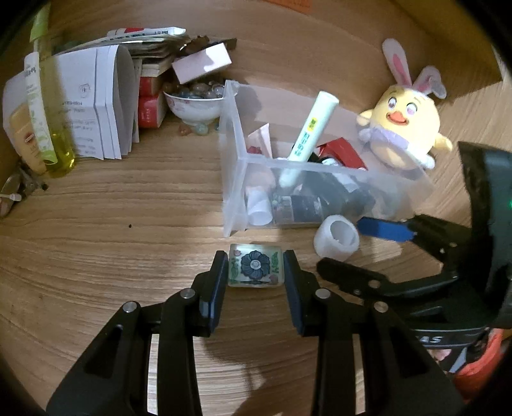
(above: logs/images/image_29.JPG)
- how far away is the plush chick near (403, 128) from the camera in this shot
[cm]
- Seen from the camera, the plush chick near (403, 128) lies at a depth of 25.7 cm.
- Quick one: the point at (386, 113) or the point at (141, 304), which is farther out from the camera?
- Comparing the point at (386, 113) and the point at (141, 304), the more distant object is the point at (386, 113).
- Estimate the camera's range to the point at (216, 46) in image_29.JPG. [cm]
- The point at (216, 46) in image_29.JPG is at a depth of 18.4 cm.
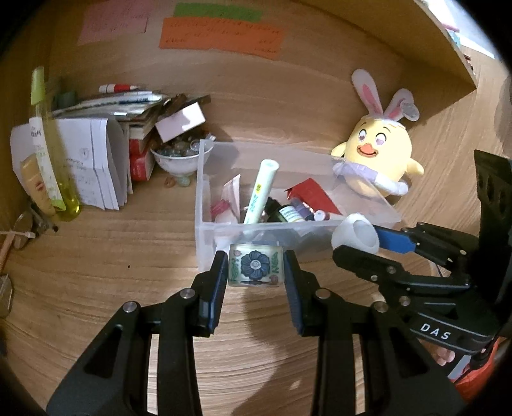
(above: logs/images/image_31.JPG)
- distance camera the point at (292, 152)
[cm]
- The picture puts the point at (292, 152) at a depth of 29.4 cm.
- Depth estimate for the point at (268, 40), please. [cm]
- From where the picture was taken, the point at (268, 40) is about 25.0 cm away.
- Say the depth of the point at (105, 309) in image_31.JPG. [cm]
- The picture puts the point at (105, 309) in image_31.JPG at a depth of 13.2 cm.
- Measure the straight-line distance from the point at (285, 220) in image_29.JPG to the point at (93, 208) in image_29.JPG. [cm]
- The distance from the point at (285, 220) in image_29.JPG to the point at (93, 208) in image_29.JPG is 18.1 cm.
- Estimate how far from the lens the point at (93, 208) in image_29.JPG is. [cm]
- Measured from the camera, the point at (93, 208) in image_29.JPG is 13.9 cm away.
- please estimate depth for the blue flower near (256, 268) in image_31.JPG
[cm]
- Measured from the camera, the blue flower near (256, 268) in image_31.JPG is 11.6 cm away.
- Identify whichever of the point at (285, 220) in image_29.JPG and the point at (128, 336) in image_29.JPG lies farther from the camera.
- Seen from the camera, of the point at (285, 220) in image_29.JPG and the point at (128, 336) in image_29.JPG the further one is the point at (285, 220) in image_29.JPG.
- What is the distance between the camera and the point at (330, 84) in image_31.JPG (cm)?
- The estimated depth of the point at (330, 84) in image_31.JPG from the camera is 32.5 cm.
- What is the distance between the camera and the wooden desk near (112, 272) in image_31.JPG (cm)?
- The wooden desk near (112, 272) in image_31.JPG is at a depth of 16.4 cm.
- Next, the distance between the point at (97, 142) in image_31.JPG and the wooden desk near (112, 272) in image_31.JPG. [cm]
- Measured in 3D, the distance from the point at (97, 142) in image_31.JPG to the wooden desk near (112, 272) in image_31.JPG is 14.6 cm.
